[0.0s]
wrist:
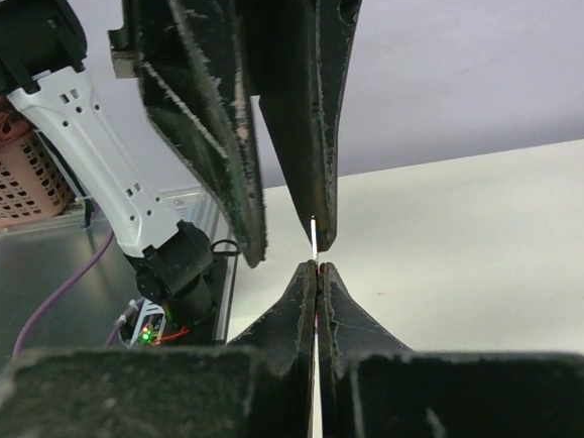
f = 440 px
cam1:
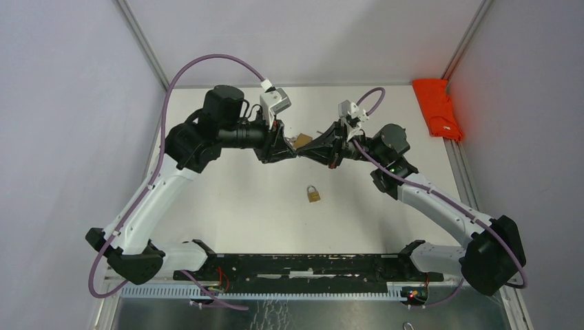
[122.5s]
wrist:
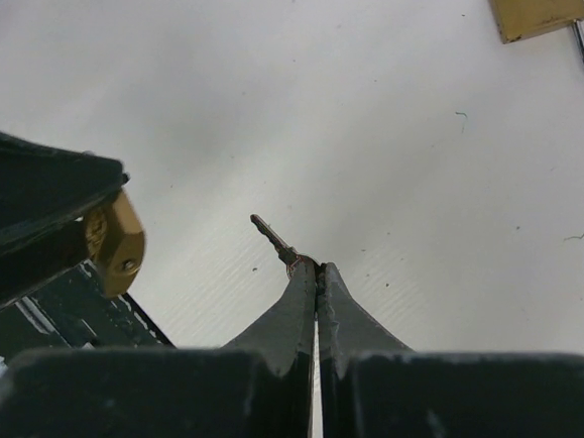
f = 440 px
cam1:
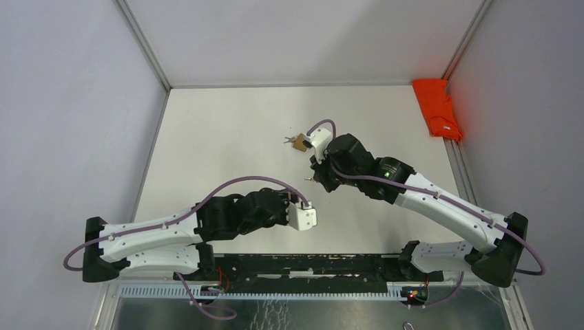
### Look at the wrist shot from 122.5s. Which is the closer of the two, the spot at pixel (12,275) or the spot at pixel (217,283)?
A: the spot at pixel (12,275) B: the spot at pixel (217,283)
A

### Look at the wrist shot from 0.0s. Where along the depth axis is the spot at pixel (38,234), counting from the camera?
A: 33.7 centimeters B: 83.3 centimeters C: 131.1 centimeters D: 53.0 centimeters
B

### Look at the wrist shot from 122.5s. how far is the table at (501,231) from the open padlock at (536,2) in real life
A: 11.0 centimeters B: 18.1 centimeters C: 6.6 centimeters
B

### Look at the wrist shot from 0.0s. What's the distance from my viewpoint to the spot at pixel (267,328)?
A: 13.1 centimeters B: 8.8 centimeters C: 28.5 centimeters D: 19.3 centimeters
B

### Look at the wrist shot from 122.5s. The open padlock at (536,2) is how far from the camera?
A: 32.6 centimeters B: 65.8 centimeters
A

